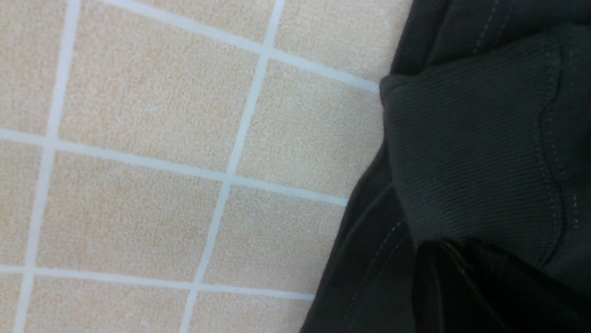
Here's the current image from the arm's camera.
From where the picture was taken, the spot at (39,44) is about 0.10 metres away.
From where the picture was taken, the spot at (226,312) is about 0.14 metres away.
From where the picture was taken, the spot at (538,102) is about 0.11 metres away.
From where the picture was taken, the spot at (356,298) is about 0.15 metres away.
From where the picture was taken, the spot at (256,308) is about 0.15 metres away.
